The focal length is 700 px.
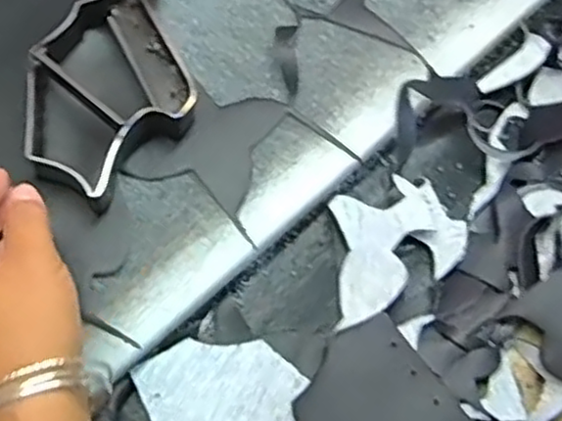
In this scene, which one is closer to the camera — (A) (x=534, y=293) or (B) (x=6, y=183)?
(B) (x=6, y=183)

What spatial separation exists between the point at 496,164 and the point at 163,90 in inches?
9.61

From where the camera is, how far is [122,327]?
0.411m

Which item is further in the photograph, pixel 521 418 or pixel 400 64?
pixel 400 64

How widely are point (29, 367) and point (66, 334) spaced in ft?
0.070

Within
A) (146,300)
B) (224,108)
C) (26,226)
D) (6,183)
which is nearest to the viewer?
(26,226)

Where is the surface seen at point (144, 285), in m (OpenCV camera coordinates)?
(-0.084, 0.045, 0.424)

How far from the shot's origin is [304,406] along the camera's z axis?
0.433 metres

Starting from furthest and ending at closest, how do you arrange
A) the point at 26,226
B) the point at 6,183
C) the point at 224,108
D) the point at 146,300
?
the point at 224,108
the point at 146,300
the point at 6,183
the point at 26,226

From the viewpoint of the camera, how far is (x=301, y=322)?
18.42 inches

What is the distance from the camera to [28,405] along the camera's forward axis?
0.965 ft

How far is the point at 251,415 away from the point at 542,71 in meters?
0.330

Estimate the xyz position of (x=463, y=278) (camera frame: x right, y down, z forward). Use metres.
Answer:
(0.117, 0.043, 0.481)

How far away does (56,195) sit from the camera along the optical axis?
0.431 m

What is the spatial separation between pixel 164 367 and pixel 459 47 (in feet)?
1.015

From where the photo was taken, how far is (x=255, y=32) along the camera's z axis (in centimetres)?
50.3

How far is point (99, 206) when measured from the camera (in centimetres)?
43.4

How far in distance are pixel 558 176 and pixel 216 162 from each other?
239 millimetres

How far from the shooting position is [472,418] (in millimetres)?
429

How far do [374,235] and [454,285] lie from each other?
0.060m

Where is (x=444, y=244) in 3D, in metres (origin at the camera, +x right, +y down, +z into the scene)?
(0.107, 0.021, 0.489)

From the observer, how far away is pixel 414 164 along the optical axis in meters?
0.520

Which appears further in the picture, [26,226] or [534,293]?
[534,293]
